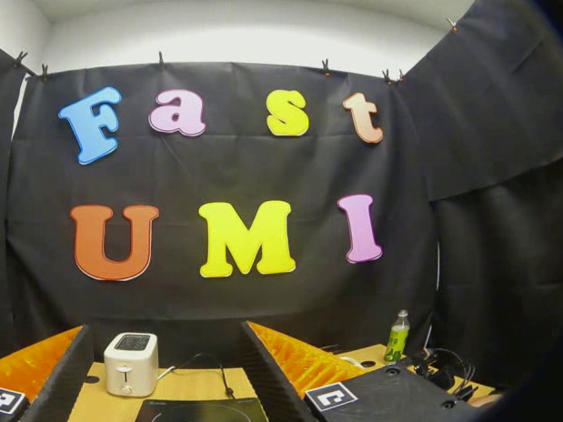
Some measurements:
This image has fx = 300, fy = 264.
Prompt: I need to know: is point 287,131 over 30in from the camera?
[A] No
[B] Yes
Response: B

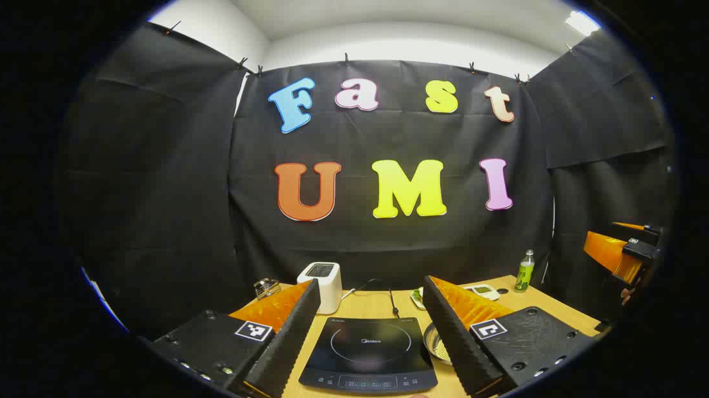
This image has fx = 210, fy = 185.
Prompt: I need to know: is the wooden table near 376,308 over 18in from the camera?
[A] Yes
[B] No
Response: A

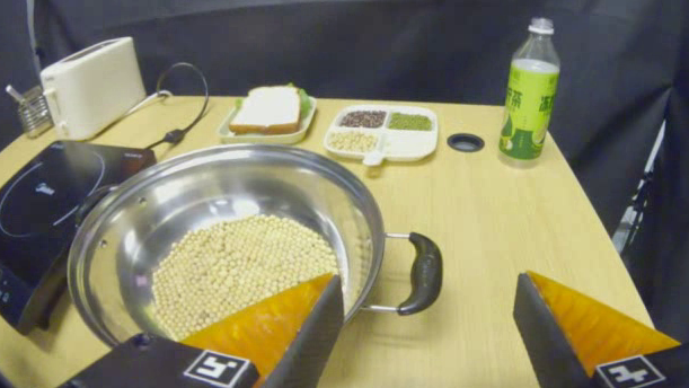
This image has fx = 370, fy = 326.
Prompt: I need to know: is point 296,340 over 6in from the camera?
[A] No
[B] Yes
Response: A

